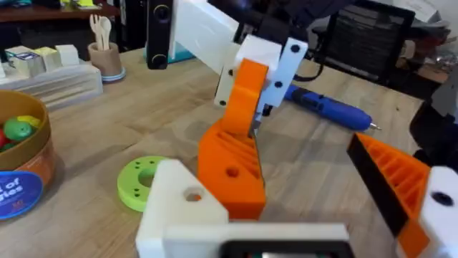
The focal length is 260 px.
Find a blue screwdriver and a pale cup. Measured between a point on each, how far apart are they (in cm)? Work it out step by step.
Blue screwdriver: at (329, 111), depth: about 57.7 cm
Pale cup: at (107, 61), depth: about 54.6 cm
Offset in the image plane: about 48.8 cm
Depth offset = 57.7 - 54.6 = 3.1 cm
Total distance = sqrt(offset in the image plane^2 + depth offset^2) = sqrt(48.8^2 + 3.1^2) = 48.9 cm
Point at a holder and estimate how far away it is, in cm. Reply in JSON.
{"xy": [129, 185], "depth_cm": 33.2}
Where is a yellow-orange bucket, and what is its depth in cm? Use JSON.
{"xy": [17, 178], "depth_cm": 26.1}
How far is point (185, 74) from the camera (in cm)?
66.2
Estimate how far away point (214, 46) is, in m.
0.28
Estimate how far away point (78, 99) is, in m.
0.49
